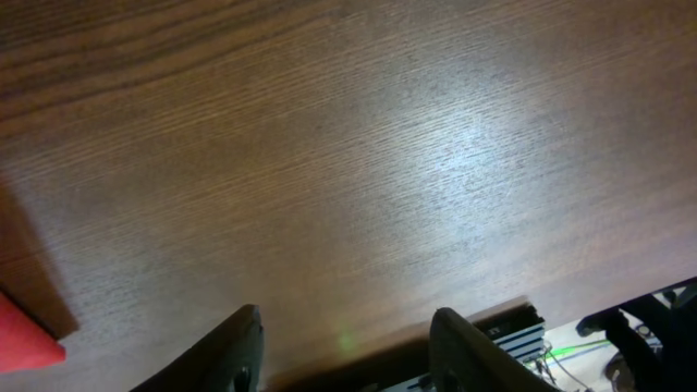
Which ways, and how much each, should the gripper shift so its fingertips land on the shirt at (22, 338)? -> 21.9 centimetres left, 11.6 centimetres down, 10.2 centimetres forward.
